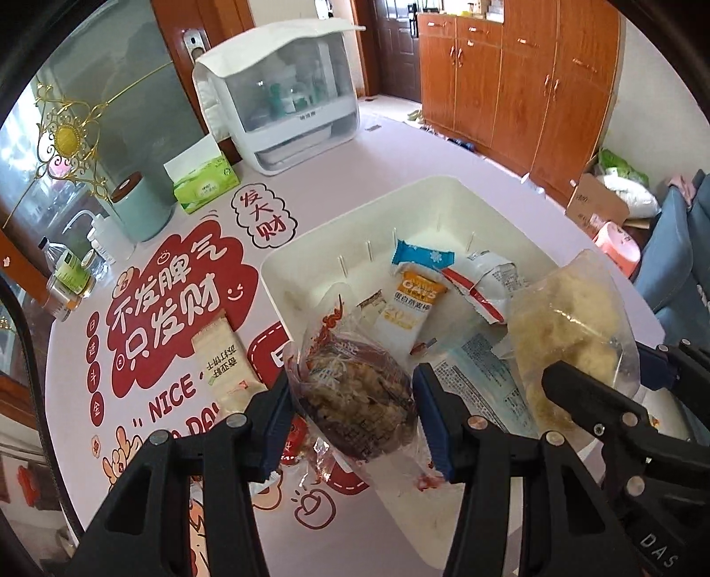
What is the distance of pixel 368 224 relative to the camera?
0.961 feet

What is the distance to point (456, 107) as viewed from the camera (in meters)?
1.50

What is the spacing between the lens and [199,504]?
20.9cm

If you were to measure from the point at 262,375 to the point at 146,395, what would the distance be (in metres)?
0.20

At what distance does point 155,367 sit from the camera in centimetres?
30.7

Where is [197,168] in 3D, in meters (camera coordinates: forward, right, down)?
(0.445, -0.319, -0.270)

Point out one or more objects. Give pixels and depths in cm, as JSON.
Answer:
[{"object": "dark brown snack bag", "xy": [355, 391], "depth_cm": 8.3}, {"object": "packets", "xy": [413, 302], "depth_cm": 27.4}]

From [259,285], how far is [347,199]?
0.19 meters

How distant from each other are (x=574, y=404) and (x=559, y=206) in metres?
1.84

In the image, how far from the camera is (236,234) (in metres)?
0.41

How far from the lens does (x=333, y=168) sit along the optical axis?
0.47 m

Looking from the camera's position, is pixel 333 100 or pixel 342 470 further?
pixel 333 100

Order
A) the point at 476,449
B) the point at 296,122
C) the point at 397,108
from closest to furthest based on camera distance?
the point at 476,449
the point at 296,122
the point at 397,108

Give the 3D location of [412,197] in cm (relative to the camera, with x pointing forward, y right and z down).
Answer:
(29.6, 6.9, -12.0)

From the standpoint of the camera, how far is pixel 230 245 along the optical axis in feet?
1.32

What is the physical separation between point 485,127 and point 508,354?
1.90m

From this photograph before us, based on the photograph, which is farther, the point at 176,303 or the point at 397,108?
the point at 397,108

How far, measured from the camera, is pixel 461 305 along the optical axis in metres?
0.29
